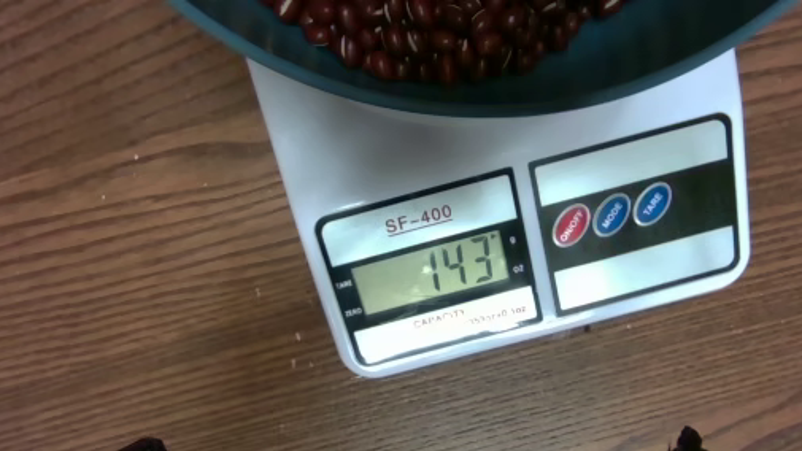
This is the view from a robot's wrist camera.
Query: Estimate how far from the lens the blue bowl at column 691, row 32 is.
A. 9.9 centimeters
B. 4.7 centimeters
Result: A. 9.9 centimeters
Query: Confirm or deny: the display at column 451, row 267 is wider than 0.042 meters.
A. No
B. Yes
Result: A. No
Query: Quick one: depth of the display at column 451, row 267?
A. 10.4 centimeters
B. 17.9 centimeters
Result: B. 17.9 centimeters
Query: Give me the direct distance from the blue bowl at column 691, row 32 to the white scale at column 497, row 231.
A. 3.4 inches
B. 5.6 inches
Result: A. 3.4 inches
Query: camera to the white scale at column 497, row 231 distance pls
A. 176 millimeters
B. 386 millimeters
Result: A. 176 millimeters
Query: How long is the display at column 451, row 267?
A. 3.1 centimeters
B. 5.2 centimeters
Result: B. 5.2 centimeters
